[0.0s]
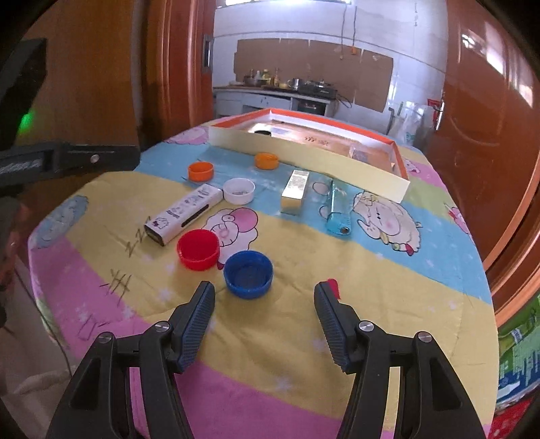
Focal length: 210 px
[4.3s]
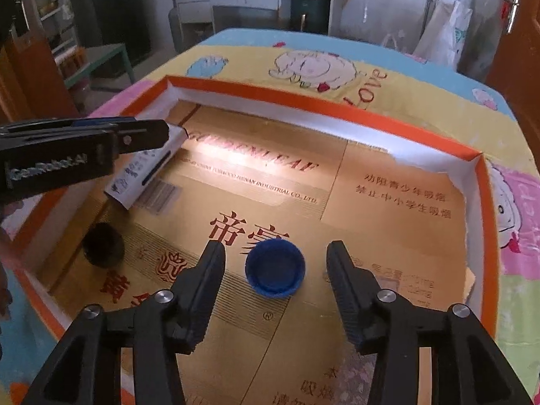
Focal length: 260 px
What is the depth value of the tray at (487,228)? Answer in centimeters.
Approximately 12.3 cm

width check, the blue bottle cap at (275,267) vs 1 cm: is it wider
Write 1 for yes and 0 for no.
1

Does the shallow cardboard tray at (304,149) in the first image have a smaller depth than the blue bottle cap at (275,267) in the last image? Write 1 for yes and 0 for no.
0

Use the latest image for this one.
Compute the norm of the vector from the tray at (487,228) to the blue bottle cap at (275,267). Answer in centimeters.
Approximately 13.6 cm

